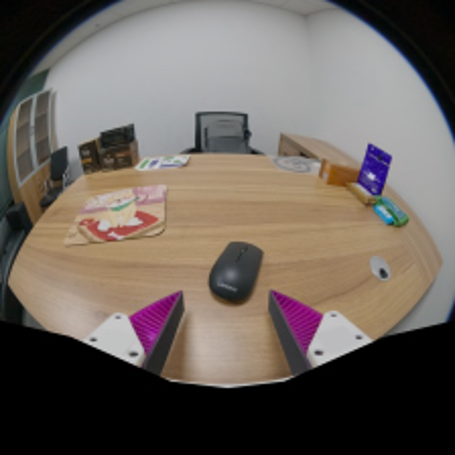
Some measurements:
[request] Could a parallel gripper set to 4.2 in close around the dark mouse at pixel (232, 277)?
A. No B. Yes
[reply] B
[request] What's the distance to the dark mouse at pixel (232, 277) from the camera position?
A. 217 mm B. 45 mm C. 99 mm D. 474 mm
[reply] A
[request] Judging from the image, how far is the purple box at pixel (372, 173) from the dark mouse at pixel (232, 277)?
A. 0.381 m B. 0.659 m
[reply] B
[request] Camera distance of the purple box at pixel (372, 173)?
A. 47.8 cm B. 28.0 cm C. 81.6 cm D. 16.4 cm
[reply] A
